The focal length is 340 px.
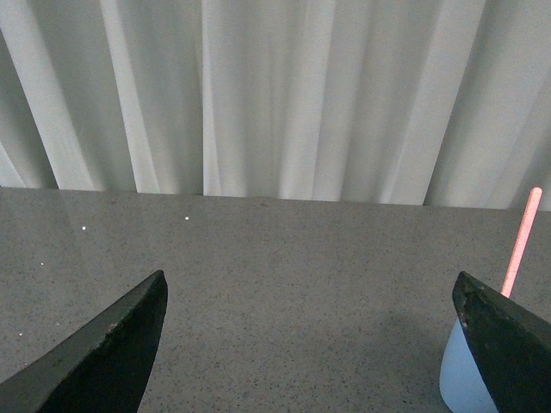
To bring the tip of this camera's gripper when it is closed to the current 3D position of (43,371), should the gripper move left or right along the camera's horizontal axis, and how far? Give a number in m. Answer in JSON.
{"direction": "left", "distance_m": 0.051}

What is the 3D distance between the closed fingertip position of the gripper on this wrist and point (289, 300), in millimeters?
366

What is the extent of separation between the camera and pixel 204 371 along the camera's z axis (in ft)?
1.201

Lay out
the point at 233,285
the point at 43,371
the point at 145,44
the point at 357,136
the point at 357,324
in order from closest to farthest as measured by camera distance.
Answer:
the point at 43,371, the point at 357,324, the point at 233,285, the point at 145,44, the point at 357,136

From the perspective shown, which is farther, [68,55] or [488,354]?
[68,55]

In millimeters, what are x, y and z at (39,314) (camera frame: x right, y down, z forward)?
(-293, 128, 422)

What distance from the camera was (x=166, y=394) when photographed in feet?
1.127

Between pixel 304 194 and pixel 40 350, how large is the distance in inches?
18.45

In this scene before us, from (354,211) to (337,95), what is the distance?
0.709ft

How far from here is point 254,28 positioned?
52.1 cm

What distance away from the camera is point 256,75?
1.857ft

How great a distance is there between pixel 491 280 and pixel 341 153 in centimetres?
30.7

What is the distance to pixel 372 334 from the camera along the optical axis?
0.411 metres

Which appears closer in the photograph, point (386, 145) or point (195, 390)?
point (195, 390)

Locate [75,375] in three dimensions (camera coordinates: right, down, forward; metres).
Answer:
(-0.036, 0.030, 0.061)

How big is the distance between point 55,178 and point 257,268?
501 mm

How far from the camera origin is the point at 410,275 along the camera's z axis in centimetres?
50.2

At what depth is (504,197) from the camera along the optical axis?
0.658m

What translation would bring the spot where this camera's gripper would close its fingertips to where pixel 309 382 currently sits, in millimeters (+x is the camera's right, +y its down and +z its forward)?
(27, 157, 256)

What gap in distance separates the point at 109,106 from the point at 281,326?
0.488 metres

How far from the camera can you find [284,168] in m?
0.642

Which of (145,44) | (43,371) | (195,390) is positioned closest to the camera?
(43,371)

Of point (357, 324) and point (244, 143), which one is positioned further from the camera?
point (244, 143)

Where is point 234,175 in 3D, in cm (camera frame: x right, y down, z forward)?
(-7.7, -6.7, 65.0)

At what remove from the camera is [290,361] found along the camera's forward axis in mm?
378

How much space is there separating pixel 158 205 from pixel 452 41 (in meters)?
0.556

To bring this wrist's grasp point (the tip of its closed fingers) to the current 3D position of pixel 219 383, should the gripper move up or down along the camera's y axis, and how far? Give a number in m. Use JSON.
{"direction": "down", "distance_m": 0.157}
